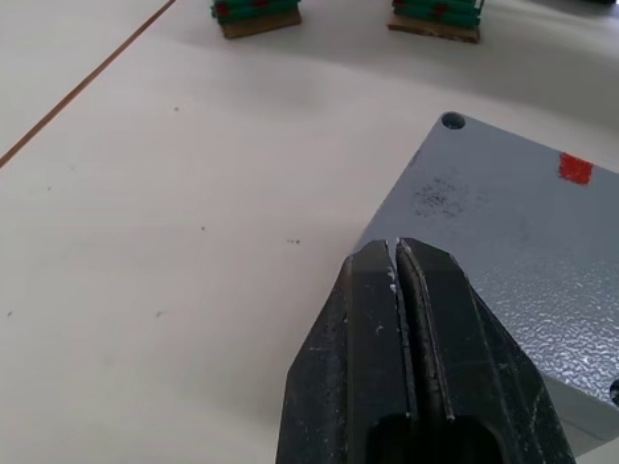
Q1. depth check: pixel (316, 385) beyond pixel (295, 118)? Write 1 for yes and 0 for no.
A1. 0

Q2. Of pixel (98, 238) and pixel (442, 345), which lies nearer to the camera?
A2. pixel (442, 345)

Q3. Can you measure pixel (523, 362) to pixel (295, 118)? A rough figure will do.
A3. 186 millimeters

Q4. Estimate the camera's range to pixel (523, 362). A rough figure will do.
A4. 64 millimeters

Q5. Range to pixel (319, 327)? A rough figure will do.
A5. 73 millimeters

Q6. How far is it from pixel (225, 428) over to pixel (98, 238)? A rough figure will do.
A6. 88 millimeters

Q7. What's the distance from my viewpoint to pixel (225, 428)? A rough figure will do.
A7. 159 millimeters

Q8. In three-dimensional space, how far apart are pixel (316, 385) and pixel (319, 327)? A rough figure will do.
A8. 10 millimeters

